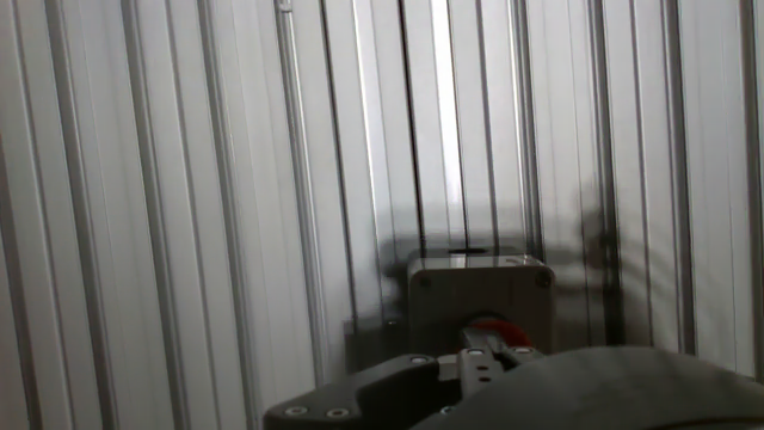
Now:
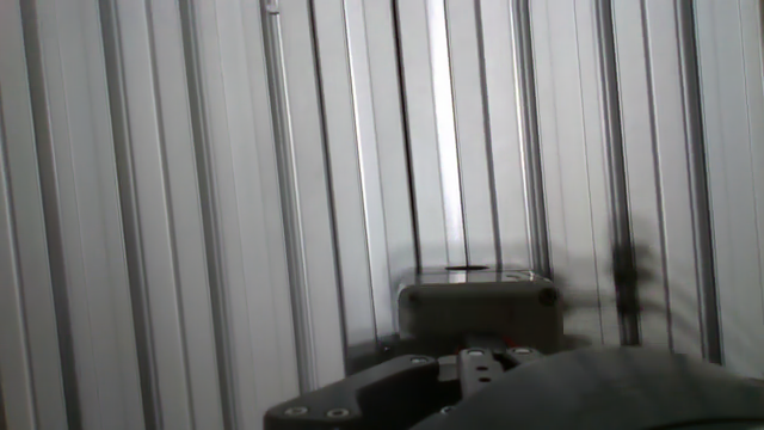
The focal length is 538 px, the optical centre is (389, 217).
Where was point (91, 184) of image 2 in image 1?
[115, 177]
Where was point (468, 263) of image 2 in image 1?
[468, 245]
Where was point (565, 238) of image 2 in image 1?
[557, 222]
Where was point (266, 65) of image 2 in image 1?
[278, 62]
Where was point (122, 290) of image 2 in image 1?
[148, 276]
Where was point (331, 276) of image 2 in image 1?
[343, 260]
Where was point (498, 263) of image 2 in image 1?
[495, 245]
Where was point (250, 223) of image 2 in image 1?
[266, 212]
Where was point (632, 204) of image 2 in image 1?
[618, 190]
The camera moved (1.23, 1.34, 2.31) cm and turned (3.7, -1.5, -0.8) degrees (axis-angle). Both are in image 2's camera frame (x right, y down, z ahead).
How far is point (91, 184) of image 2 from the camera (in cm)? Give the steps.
Match in image 1: (115, 177)
Lens distortion: small
Corrected for the turn = (115, 177) rotated by (-3.7, 1.5, 0.8) degrees = (134, 208)
Parallax in x = 134 - 91 = 43 px
Pixels from centre = 134 - 389 = -255 px
Depth = (focal length · move right - pixels from centre · move ahead) / parallax = (538 · 1.23 - (-255) · 2.31) / 43 = (661.74 - (-589.05)) / 43 = 1250.79 / 43 = 29.1 cm
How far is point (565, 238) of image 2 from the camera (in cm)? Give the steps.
Match in image 1: (557, 222)
Lens distortion: small
Corrected for the turn = (557, 222) rotated by (-3.7, 1.5, 0.8) degrees = (573, 259)
Parallax in y = 259 - 238 = 21 px
Pixels from centre = 259 - 217 = 42 px
Depth = (focal length · move down - pixels from centre · move ahead) / parallax = (538 · 1.34 - 42 · 2.31) / 21 = (720.92 - 97.02) / 21 = 623.9 / 21 = 29.7 cm
